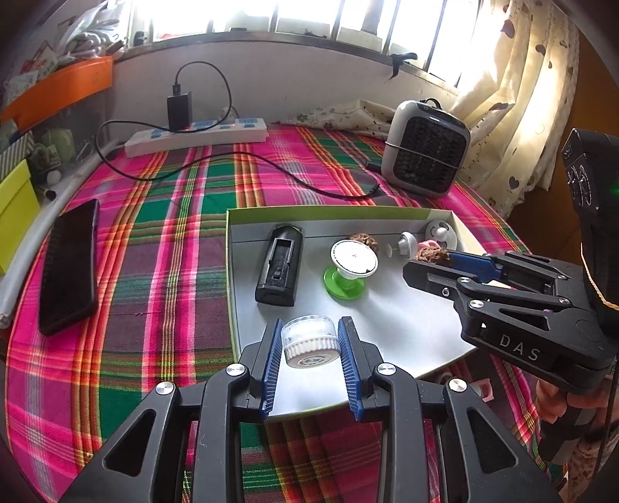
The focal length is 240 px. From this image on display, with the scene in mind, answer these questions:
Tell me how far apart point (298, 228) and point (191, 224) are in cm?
10.4

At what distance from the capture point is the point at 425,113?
236mm

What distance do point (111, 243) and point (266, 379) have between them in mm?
209

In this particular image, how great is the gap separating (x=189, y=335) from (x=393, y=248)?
0.192 meters

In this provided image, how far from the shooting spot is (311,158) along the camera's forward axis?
1.117ft

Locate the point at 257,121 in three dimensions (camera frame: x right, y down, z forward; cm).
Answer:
(-9.4, -25.6, 37.0)

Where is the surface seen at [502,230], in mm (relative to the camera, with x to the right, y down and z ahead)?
(350, -59, 326)

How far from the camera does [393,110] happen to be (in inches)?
17.87

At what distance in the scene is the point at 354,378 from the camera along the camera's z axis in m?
0.076

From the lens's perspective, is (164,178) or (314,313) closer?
(314,313)

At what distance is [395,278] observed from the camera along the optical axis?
198mm

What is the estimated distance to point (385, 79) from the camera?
17.43 inches

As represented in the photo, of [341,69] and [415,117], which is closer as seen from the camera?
[415,117]

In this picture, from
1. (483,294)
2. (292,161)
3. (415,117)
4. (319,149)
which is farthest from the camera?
(319,149)

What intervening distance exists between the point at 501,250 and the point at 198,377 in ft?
1.320

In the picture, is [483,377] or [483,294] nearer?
[483,294]

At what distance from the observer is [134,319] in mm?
135

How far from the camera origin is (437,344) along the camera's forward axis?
0.161 metres

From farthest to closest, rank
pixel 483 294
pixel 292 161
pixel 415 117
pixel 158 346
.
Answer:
pixel 292 161, pixel 415 117, pixel 158 346, pixel 483 294

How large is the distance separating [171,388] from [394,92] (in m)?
0.684

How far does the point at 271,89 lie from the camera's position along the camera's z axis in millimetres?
417

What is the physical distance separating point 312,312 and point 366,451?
0.335 ft

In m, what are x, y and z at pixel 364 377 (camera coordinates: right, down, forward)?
(0.019, 0.039, 0.073)
